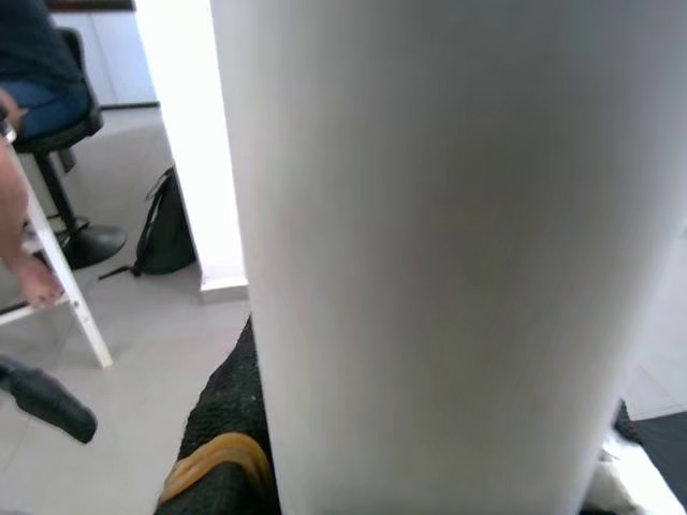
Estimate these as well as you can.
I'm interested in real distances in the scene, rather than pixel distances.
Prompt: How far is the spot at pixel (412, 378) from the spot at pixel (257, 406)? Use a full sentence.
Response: The real-world distance between the spot at pixel (412, 378) and the spot at pixel (257, 406) is approximately 1.0 in.

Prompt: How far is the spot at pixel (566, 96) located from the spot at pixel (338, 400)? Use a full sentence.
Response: The vector from the spot at pixel (566, 96) to the spot at pixel (338, 400) has a length of 1.6 in.

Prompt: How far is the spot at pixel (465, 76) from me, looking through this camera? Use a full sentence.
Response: Seen from the camera, the spot at pixel (465, 76) lies at a depth of 1.6 in.

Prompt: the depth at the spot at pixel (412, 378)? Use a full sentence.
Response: From where the picture was taken, the spot at pixel (412, 378) is about 2.0 in away.

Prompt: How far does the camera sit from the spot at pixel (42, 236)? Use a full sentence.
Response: The estimated depth of the spot at pixel (42, 236) from the camera is 43.3 in.

